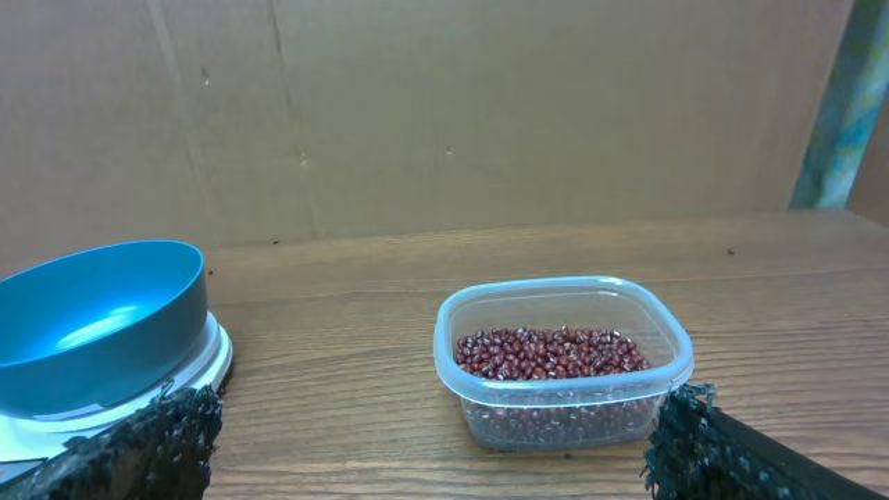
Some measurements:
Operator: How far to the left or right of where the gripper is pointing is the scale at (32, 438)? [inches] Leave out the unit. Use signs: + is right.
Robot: -11.0
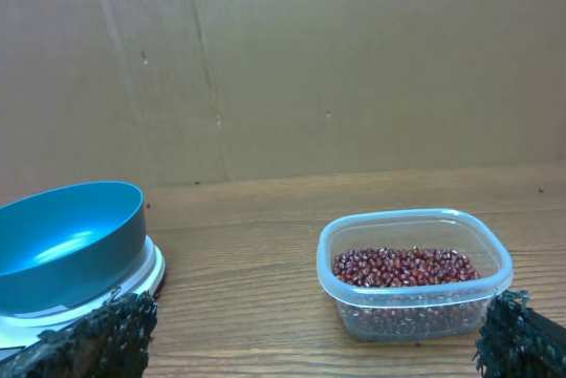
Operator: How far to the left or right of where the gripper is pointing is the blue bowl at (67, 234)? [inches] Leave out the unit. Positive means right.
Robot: -11.8
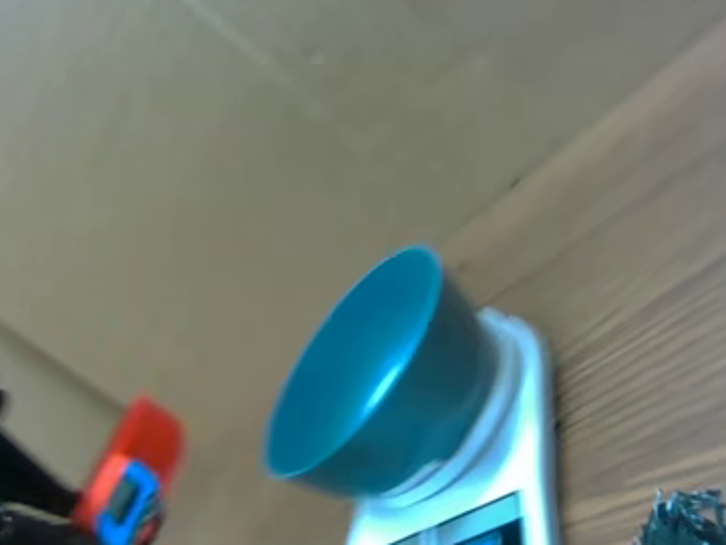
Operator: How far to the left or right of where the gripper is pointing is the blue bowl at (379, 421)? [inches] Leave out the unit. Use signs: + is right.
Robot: 1.0
